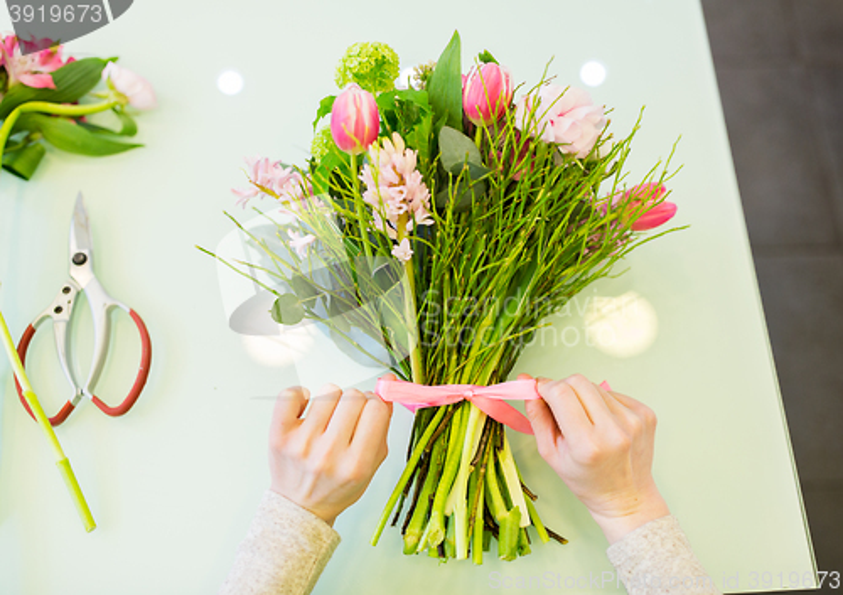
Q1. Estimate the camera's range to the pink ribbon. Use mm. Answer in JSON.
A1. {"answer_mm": 509}

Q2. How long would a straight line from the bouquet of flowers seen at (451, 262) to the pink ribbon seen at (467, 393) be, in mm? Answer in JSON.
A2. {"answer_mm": 103}

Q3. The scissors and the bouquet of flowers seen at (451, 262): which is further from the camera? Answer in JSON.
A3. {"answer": "scissors"}

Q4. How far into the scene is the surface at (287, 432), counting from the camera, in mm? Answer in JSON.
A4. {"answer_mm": 504}

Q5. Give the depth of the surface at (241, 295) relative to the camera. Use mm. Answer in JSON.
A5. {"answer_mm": 607}

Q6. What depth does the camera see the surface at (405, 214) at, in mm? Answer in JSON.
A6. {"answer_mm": 453}

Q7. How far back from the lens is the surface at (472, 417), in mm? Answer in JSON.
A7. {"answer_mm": 519}

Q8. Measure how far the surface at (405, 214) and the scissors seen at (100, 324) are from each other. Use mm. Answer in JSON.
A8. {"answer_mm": 331}

